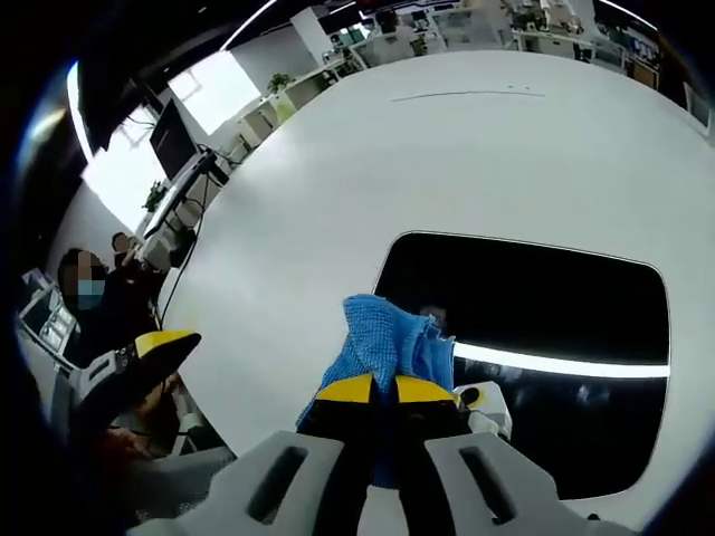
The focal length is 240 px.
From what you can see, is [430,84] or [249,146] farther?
[249,146]

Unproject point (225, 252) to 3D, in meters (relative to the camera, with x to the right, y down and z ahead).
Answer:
(-0.225, -0.029, 0.317)

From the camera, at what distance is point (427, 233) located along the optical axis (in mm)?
178

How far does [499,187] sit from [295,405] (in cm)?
24.9

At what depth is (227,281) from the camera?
0.271m

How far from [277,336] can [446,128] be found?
0.316 m

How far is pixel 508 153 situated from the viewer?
0.195 meters

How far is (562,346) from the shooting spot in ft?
0.319

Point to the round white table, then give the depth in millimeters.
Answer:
(335, 168), 302 millimeters

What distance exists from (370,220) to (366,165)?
10.2cm

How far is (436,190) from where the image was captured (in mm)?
205

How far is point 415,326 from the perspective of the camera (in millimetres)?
115

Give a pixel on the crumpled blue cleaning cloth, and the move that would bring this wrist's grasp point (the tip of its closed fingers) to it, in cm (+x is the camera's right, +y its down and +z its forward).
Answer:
(385, 341), offset (-0.3, -2.2, -2.0)

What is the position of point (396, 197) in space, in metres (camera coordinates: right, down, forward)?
(0.026, -0.073, 0.221)

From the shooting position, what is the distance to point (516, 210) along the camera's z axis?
159mm

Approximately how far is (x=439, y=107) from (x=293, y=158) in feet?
0.937

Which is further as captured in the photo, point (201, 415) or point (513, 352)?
point (201, 415)

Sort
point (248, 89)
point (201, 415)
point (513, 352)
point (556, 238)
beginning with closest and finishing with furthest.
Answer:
point (513, 352) < point (556, 238) < point (201, 415) < point (248, 89)

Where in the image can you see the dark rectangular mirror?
(559,335)

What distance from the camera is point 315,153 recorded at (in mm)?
366
